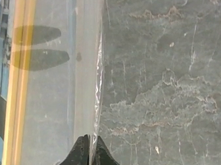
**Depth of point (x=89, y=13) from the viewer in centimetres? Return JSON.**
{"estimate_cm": 27.5}

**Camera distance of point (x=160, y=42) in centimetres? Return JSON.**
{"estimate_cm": 20.6}

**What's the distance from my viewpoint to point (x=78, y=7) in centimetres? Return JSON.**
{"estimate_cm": 28.8}

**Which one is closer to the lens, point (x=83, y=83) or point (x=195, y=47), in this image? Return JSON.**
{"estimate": "point (x=195, y=47)"}

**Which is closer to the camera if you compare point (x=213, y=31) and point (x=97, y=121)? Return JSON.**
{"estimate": "point (x=213, y=31)"}

